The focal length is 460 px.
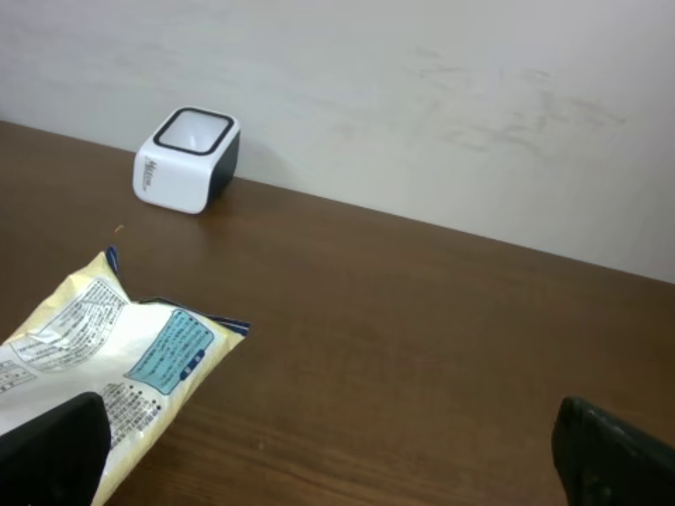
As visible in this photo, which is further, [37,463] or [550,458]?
[550,458]

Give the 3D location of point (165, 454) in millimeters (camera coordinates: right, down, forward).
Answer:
(-101, 118, 264)

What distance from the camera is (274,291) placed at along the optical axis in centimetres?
42.8

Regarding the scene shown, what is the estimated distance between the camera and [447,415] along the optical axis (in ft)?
1.10

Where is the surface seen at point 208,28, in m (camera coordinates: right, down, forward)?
(-0.162, -0.283, 0.568)

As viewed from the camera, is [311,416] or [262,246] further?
[262,246]

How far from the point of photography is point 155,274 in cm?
41.3

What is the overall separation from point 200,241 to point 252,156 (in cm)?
20.0

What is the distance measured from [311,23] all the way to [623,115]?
0.39 metres

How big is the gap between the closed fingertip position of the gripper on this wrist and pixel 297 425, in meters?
0.22

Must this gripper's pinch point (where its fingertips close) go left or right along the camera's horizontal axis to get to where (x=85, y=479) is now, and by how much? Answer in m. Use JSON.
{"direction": "left", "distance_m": 0.047}

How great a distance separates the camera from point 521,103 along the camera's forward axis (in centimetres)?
55.2

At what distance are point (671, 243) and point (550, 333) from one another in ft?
0.93

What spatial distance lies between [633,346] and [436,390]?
0.25 m

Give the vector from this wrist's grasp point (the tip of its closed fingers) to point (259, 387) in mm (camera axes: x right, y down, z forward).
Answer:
(-53, 61, 228)

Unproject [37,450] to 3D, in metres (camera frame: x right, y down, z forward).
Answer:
(-0.048, 0.032, 0.072)

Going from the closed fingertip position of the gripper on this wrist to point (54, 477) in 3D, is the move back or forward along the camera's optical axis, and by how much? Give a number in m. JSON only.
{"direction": "back", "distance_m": 0.018}

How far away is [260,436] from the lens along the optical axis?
28.8 centimetres

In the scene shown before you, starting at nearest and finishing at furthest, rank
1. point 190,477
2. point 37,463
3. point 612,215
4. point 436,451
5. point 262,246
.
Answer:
1. point 37,463
2. point 190,477
3. point 436,451
4. point 262,246
5. point 612,215

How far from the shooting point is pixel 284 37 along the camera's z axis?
55.9 cm

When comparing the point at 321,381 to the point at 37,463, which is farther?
the point at 321,381

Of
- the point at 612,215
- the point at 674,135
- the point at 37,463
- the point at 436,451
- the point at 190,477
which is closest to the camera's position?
the point at 37,463

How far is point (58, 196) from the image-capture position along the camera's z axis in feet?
1.65

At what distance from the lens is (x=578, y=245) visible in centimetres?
62.2

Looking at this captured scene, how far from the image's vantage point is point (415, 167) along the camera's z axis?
60.8 centimetres

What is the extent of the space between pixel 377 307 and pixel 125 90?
468 millimetres

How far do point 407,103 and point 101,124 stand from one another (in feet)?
1.43
